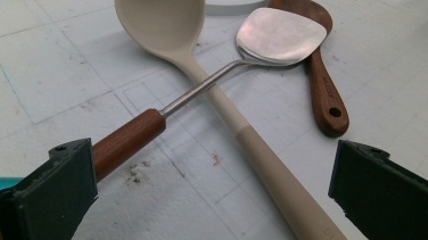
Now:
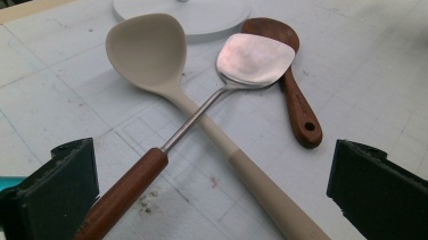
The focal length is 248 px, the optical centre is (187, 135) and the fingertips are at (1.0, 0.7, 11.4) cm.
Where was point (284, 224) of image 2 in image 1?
[292, 215]
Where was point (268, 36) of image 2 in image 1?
[297, 13]
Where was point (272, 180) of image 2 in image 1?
[285, 164]
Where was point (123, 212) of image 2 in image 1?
[105, 174]
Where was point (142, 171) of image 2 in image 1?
[134, 131]
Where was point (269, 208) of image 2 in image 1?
[277, 197]
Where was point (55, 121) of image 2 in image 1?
[51, 75]
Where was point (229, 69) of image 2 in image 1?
[249, 44]
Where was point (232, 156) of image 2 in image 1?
[241, 132]
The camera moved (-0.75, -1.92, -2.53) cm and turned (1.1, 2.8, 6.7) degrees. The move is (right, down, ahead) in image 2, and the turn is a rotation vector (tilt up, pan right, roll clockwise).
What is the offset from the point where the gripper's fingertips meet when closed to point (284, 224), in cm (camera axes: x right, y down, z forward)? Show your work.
Same point in image 1: (292, 215)
Lens distortion: small
Without the rotation = (292, 215) rotated by (-1.1, -2.8, -6.7) degrees = (287, 207)
Parallax in y = 207 - 224 = -17 px
Pixels from centre = 207 - 135 = 72 px
Depth = (focal length * move down - pixels from centre * move ahead) / parallax = (248 * (-1.92) - 72 * (-2.53)) / (-17) = (-476.16 - (-182.16)) / (-17) = -294 / (-17) = 17.3 cm
Right of the camera = (x - centre x) * depth / focal length = (284 - 187) * 17.3 / 248 = 6.8 cm
Down from the camera = (y - centre y) * depth / focal length = (224 - 135) * 17.3 / 248 = 6.2 cm
From the fingertips = (right, down, depth) - fingertips = (6.8, 6.2, 17.3) - (1.0, 0.7, 11.4) = (5.8, 5.5, 5.9) cm
Between the fingers? no
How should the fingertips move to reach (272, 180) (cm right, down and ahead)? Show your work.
Same point in image 1: (285, 164)
Lens distortion: small
Without the rotation = (285, 164) rotated by (-1.1, -2.8, -6.7) degrees = (274, 158)
Parallax in y = 158 - 180 = -22 px
Pixels from centre = 158 - 135 = 23 px
Depth = (focal length * move down - pixels from centre * move ahead) / parallax = (248 * (-1.92) - 23 * (-2.53)) / (-22) = (-476.16 - (-58.19)) / (-22) = -417.97 / (-22) = 19.0 cm
Right of the camera = (x - centre x) * depth / focal length = (272 - 187) * 19.0 / 248 = 6.5 cm
Down from the camera = (y - centre y) * depth / focal length = (180 - 135) * 19.0 / 248 = 3.4 cm
From the fingertips = (right, down, depth) - fingertips = (6.5, 3.4, 19.0) - (1.0, 0.7, 11.4) = (5.5, 2.7, 7.6) cm
Between the fingers? no
